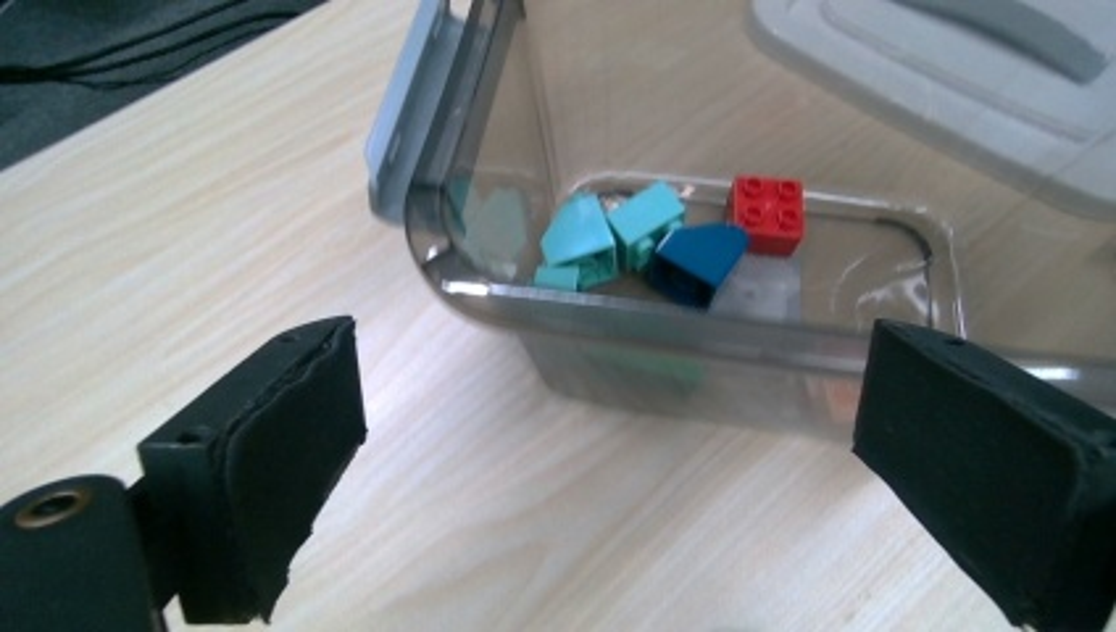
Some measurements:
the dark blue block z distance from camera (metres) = 0.25
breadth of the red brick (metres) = 0.03
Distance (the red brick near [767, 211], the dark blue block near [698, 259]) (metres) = 0.05
